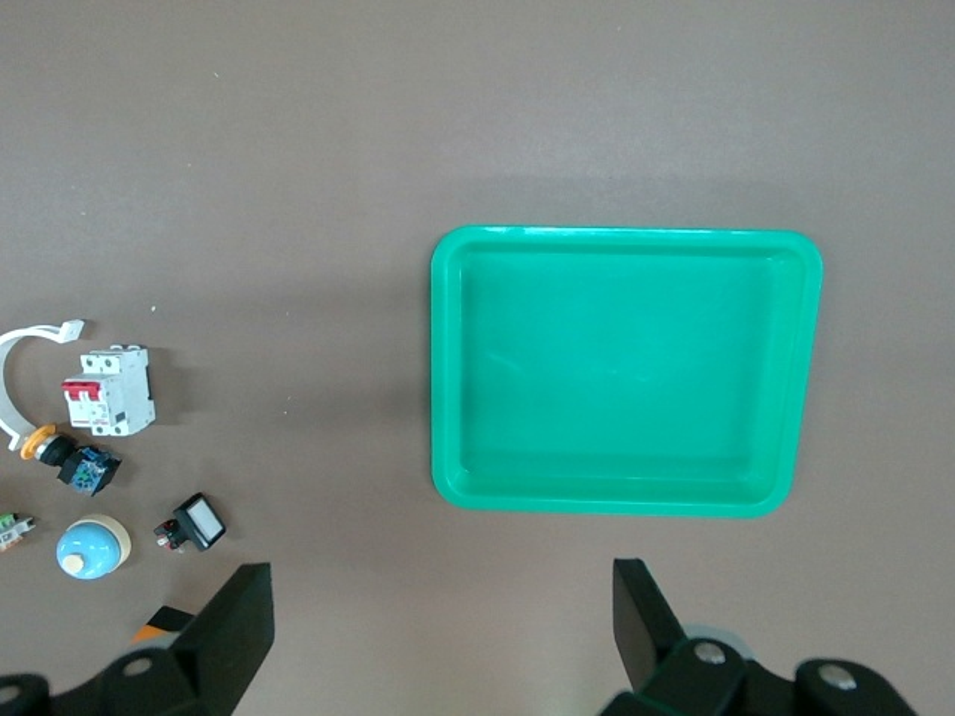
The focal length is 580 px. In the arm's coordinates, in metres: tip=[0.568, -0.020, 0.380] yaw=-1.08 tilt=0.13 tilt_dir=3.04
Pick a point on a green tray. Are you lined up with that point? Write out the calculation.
Green tray: at (621, 369)
Going straight down, the gripper lands at: (494, 334)
Gap right in the image ≈ 0.118 m
Gap up in the image ≈ -0.034 m
Image right, in the arm's axes = (cos(yaw), sin(yaw)) = (cos(-1.08), sin(-1.08)) = (0.471, -0.882)
Image up, in the arm's axes = (-sin(yaw), cos(yaw)) = (0.882, 0.471)
Move = gap right · image right + gap up · image up = 0.118 · (0.471, -0.882) + (-0.034) · (0.882, 0.471) = (0.026, -0.120) m
Target = tip + move = (0.568, -0.020) + (0.026, -0.120) = (0.594, -0.140) m
Distance to move = √(0.026² + (-0.120)²) = 0.123 m
Lined up (within 0.02 m)? 0.123 ≥ 0.02, so no
